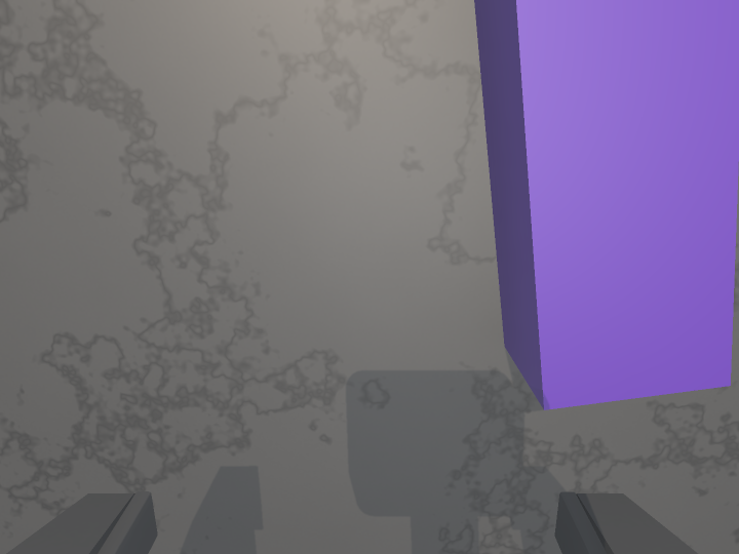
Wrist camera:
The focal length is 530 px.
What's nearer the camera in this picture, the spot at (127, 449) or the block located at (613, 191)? The block located at (613, 191)
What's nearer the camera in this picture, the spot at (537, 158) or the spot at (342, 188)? The spot at (537, 158)
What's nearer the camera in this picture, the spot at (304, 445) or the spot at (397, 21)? The spot at (397, 21)
